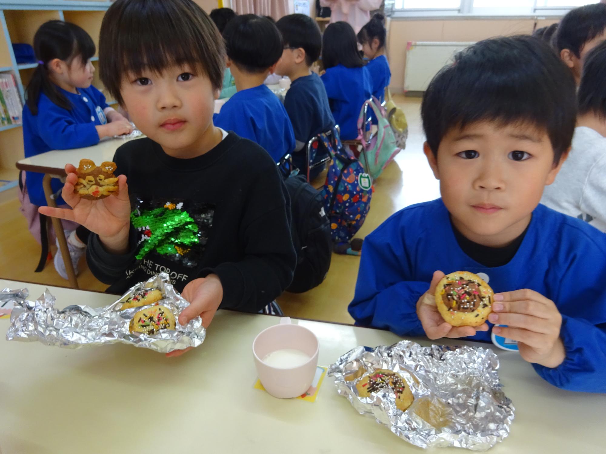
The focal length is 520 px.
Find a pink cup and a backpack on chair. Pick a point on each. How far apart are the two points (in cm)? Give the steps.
Pink cup: pixel (286, 376), depth ~ 52.8 cm
Backpack on chair: pixel (307, 231), depth ~ 128.3 cm
Gap across the image ~ 14.3 cm
Depth gap = 128.3 - 52.8 = 75.5 cm
Distance = sqrt(gap across the image**2 + depth gap**2) = sqrt(14.3**2 + 75.5**2) = 76.8 cm
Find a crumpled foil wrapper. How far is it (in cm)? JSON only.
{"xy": [102, 322], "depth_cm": 58.8}
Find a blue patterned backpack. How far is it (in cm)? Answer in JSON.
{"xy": [345, 190], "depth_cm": 169.3}
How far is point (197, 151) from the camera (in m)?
0.774
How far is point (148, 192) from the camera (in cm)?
77.6
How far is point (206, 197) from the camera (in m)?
0.760
